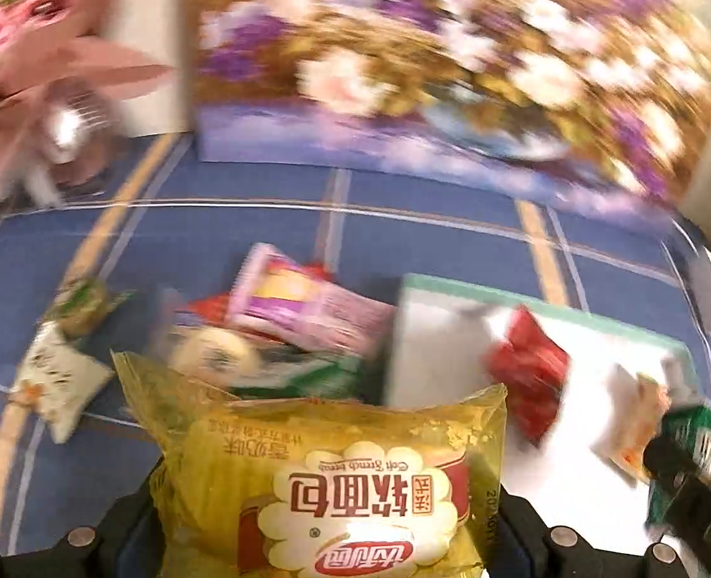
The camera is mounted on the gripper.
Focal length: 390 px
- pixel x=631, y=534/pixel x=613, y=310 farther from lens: pixel x=613, y=310
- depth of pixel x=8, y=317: 26.4 cm
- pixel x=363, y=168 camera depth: 40.9 cm
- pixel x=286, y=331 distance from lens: 23.7 cm
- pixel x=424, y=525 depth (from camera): 7.2 cm
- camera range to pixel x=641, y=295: 35.1 cm
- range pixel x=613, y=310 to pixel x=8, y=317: 59.1 cm
